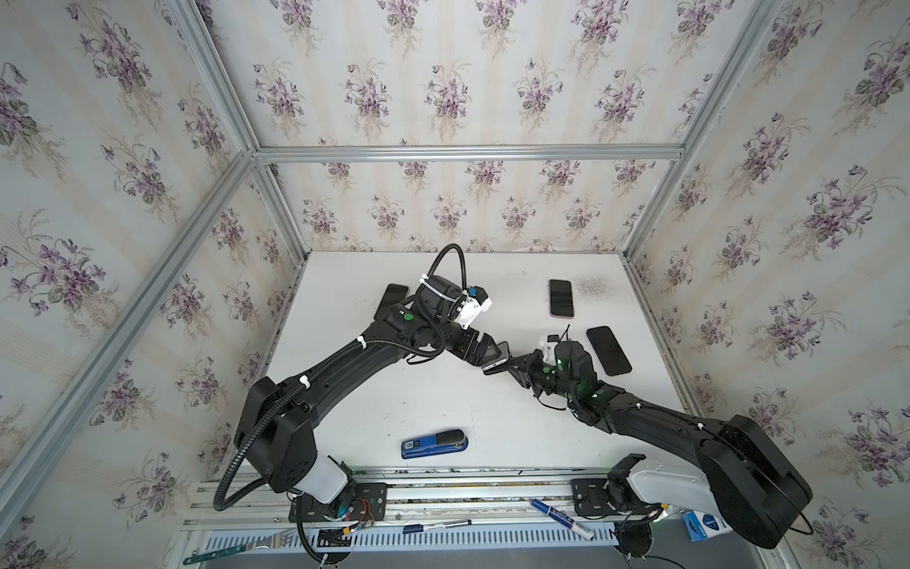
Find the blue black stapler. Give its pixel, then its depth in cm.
(446, 441), 78.1 cm
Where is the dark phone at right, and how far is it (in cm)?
(559, 290), 113.7 cm
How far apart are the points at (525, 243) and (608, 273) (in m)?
0.30
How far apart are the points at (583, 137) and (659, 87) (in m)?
0.21
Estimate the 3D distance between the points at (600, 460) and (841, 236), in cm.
63.8
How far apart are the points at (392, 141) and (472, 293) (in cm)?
57.7
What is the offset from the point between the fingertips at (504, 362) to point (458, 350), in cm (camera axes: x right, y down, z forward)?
-11.3, -5.7, -15.4
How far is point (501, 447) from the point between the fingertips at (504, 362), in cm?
20.2
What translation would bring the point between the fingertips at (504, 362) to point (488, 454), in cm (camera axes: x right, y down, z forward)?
-4.1, 21.0, -3.7
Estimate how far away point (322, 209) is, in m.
1.16
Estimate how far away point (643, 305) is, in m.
1.13
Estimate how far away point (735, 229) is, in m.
0.85
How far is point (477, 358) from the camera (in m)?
0.68
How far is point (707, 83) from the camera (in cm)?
87.1
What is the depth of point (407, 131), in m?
0.99
